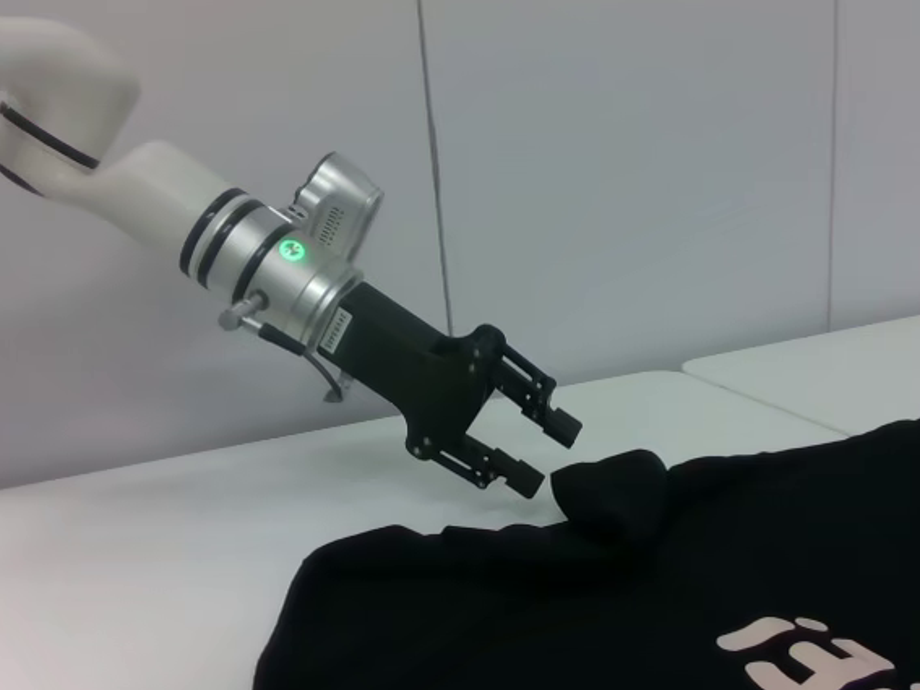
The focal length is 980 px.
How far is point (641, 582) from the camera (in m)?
0.483
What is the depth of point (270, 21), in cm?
71.7
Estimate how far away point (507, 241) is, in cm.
82.1
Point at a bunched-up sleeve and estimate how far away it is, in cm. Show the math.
Location: (614, 489)
Endpoints: (555, 497), (664, 497)
Span in pixels = 664 - 555 = 109 px
Actual span ≈ 6.1 cm
Depth = focal length · actual span / span in pixels = 980 · 6.1 / 109 = 54.8 cm
